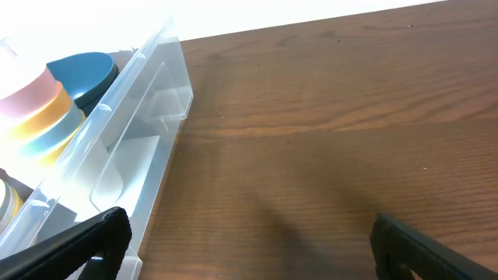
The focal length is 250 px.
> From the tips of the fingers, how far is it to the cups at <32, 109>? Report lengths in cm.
19.5 centimeters.
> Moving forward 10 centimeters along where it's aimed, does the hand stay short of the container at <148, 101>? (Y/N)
Y.
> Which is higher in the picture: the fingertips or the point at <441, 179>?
The point at <441, 179>.
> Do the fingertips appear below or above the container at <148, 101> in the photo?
Below.
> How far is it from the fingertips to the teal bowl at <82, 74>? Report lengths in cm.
39.2 centimeters.
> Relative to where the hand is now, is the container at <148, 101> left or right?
Left.
